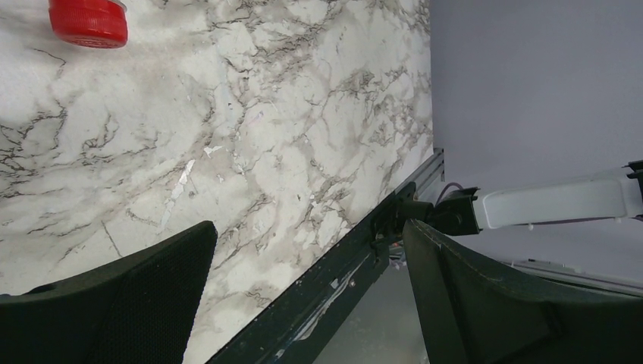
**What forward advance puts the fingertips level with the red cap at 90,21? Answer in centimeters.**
8.2 centimeters

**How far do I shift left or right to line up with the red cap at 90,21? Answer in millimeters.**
left: 106 millimeters

